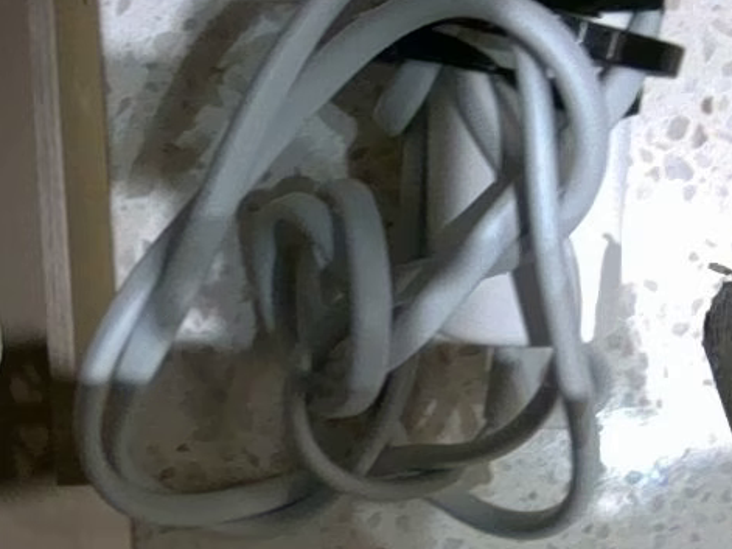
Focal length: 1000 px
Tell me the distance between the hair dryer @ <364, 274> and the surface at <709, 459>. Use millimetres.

95 millimetres

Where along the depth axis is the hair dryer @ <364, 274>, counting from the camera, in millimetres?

169 millimetres

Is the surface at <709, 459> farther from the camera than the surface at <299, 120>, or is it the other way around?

The surface at <709, 459>

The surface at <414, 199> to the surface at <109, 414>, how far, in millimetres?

68 millimetres

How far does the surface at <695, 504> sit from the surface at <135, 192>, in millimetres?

135 millimetres

